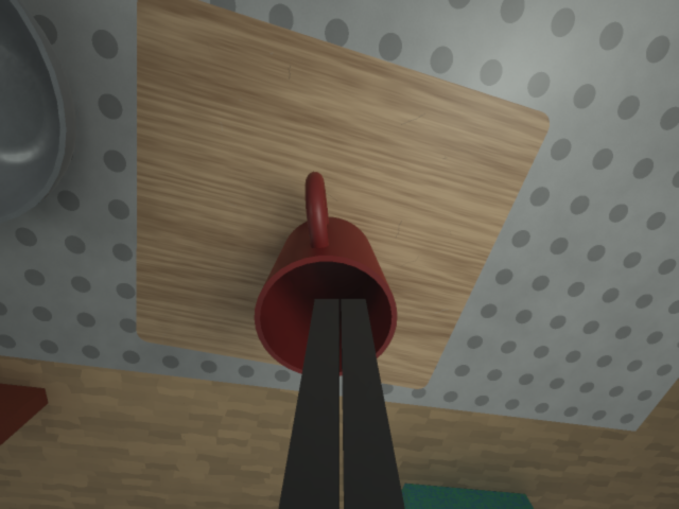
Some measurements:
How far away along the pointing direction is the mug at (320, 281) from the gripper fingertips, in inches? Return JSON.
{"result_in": 4.4}
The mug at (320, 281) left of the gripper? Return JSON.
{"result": true}
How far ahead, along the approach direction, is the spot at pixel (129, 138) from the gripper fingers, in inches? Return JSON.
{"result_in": 4.3}
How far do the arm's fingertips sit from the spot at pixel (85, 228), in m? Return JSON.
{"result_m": 0.224}
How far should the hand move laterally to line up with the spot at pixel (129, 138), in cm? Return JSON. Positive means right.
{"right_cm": -14.5}
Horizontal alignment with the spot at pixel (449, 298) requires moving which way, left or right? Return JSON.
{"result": "right"}
